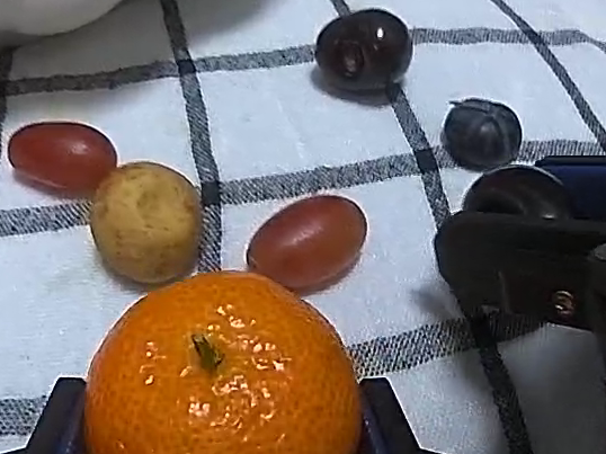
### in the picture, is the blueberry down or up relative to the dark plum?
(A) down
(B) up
(A)

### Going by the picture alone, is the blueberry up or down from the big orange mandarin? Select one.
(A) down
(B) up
(B)

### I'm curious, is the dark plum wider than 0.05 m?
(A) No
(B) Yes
(A)

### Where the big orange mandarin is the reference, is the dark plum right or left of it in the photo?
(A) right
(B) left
(A)

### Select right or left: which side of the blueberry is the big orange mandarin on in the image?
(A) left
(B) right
(A)

